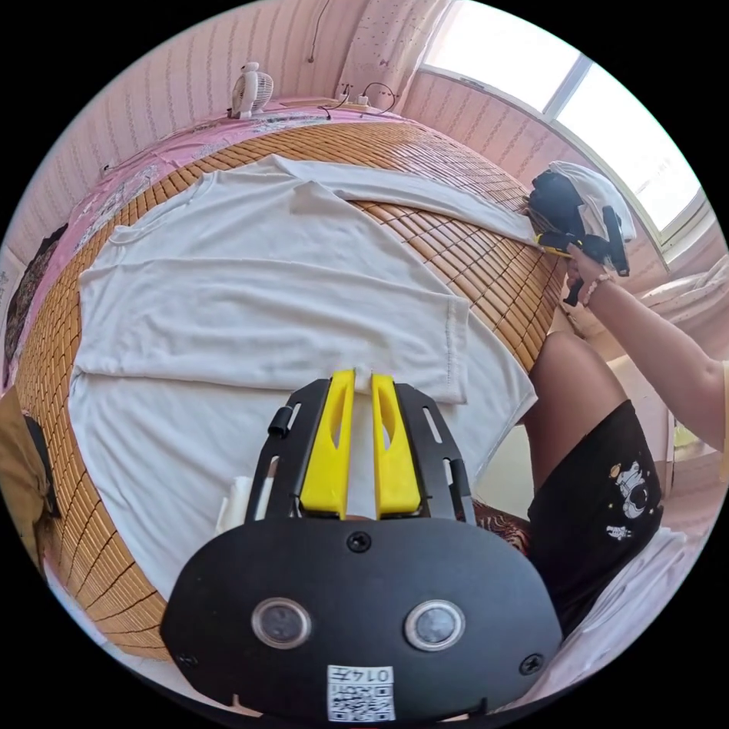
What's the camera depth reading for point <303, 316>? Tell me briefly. Its depth is about 20.6 cm.
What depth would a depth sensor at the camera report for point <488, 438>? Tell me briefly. Estimated at 20.6 cm.
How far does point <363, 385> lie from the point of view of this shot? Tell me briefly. That's 18.4 cm.
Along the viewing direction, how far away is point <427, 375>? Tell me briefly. That's 20.9 cm.
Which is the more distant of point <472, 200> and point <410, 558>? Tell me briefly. Point <472, 200> sits farther back.
